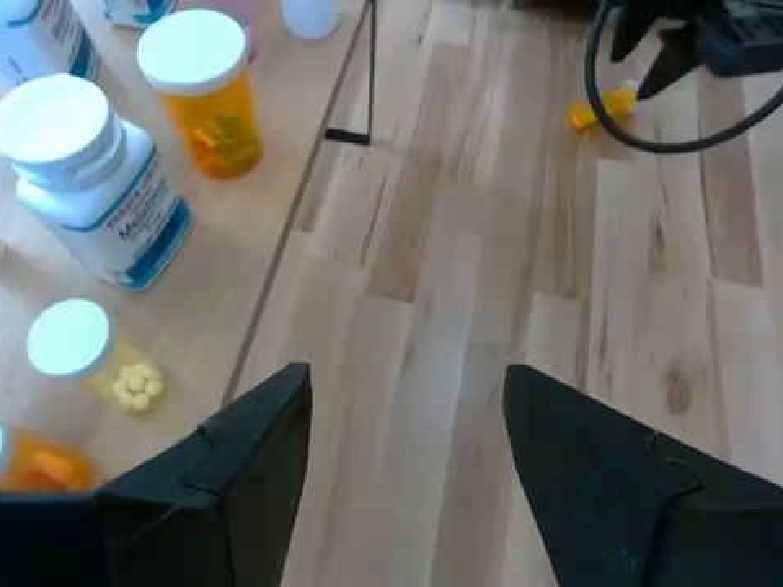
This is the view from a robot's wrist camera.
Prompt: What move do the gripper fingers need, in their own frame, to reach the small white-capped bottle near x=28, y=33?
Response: left: 7.0 inches, up: 3.5 inches, forward: 7.3 inches

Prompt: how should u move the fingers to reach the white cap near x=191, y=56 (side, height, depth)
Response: left: 3.4 inches, up: 3.0 inches, forward: 5.7 inches

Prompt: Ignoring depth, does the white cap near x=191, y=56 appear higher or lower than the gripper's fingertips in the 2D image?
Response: higher

